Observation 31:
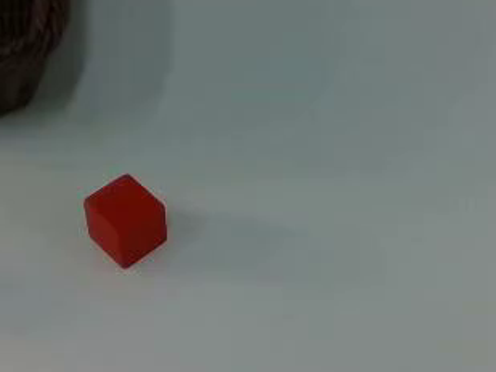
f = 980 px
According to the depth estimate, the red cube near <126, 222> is 47.6 cm from the camera.
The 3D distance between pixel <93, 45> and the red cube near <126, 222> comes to 17.3 cm.
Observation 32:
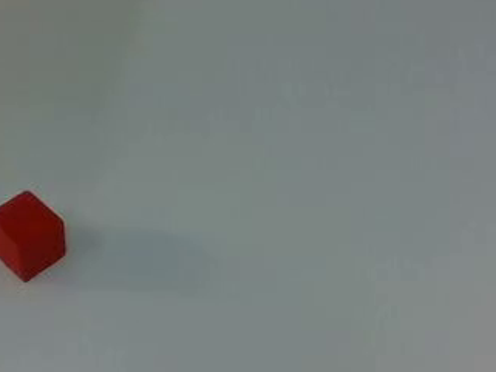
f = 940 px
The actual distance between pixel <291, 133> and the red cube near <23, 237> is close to 18.3 cm.
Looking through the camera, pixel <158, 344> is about 46.0 cm away.
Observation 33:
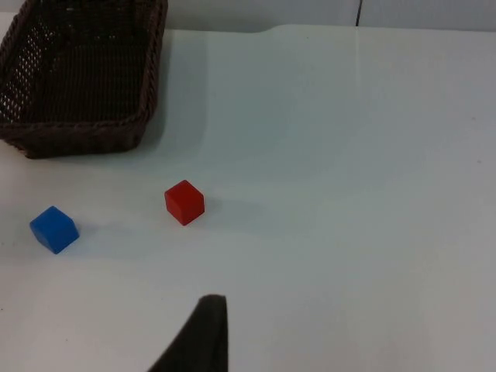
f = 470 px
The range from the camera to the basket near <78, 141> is 52.4 cm.
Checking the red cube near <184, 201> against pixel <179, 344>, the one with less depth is pixel <179, 344>.
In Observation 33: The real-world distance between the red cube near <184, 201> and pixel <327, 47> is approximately 37.0 cm.
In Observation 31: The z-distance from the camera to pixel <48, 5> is 53.1 cm.
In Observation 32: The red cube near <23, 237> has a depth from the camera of 46.4 cm.
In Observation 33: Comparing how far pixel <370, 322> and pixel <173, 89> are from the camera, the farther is pixel <173, 89>.
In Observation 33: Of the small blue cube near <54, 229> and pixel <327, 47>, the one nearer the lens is the small blue cube near <54, 229>.
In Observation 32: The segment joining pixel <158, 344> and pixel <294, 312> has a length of 7.2 cm.
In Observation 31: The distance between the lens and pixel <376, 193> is 52.4 cm.
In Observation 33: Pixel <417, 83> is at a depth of 64.6 cm.
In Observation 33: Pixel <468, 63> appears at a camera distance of 67.3 cm.
